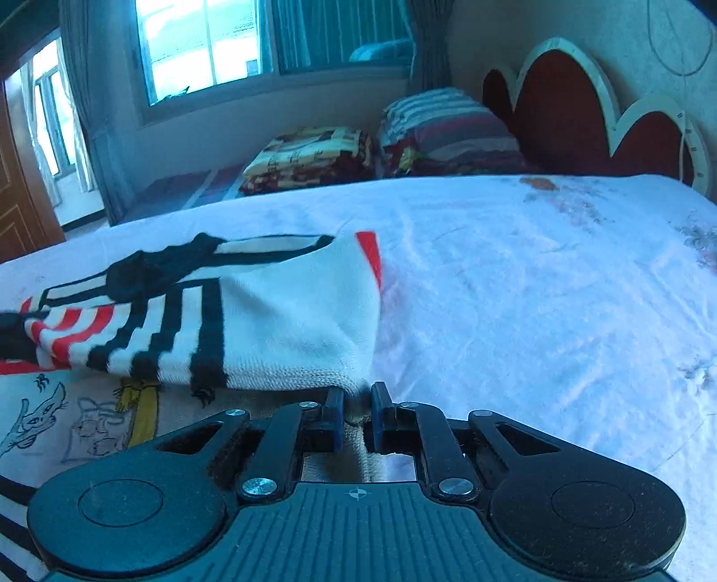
The camera is separated from the point at x=141, y=411 by 18.2cm.
Measured from the camera, the point at x=399, y=74 is 148.0cm away.
distance from the point at x=453, y=138 to the point at x=342, y=301 is roughly 113.8cm
The estimated depth of the point at x=177, y=97 from the camera is 139.4cm.
As the crow flies, the point at x=399, y=74 to the point at x=140, y=357 is 187.4cm.
Seen from the camera, the point at x=453, y=138 lies at a depth of 108.9cm.
